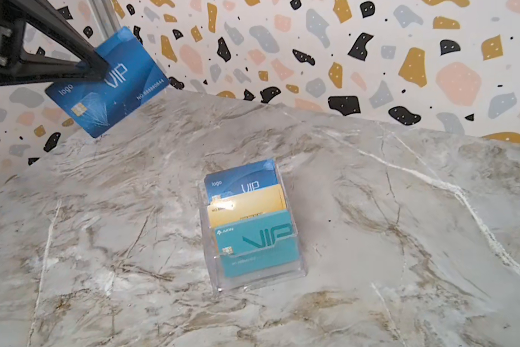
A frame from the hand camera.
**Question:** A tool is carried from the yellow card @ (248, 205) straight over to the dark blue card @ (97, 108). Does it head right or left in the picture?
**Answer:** left

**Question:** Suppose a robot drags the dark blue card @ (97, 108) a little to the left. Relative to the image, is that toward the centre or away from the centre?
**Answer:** away from the centre

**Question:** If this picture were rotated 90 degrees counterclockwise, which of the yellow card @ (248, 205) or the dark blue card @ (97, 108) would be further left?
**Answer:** the dark blue card

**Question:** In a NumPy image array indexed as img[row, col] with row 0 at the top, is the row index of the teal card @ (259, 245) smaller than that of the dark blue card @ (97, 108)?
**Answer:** no

